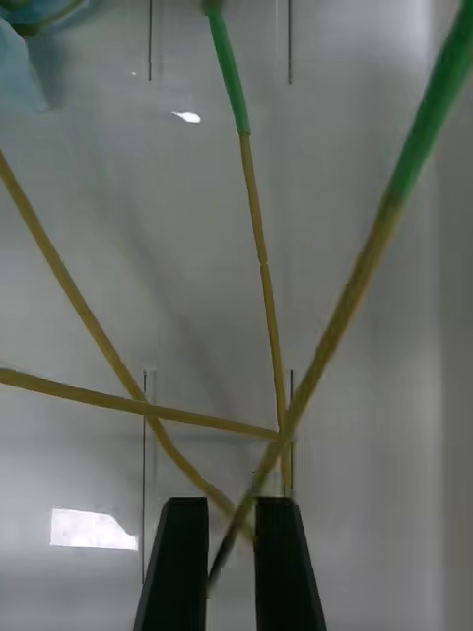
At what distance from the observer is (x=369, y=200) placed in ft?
0.46

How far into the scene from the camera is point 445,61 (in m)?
0.14

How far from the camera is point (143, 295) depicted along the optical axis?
138 millimetres

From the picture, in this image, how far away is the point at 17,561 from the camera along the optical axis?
0.431 feet

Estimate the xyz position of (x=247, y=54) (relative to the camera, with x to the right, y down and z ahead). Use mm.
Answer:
(5, -97, 143)

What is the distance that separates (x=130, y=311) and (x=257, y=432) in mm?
62

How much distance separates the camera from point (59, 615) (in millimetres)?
131

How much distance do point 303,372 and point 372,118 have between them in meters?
0.10

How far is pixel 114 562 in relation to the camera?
132 millimetres

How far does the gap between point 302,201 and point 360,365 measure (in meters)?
0.06

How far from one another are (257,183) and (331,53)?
0.190ft

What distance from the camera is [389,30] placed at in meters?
0.14

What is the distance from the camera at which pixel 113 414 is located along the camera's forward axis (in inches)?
5.34

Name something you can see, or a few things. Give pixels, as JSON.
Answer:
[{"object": "blue flowers", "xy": [20, 59]}]

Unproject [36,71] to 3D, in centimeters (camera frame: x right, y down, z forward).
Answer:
(-7.2, -8.9, 13.9)
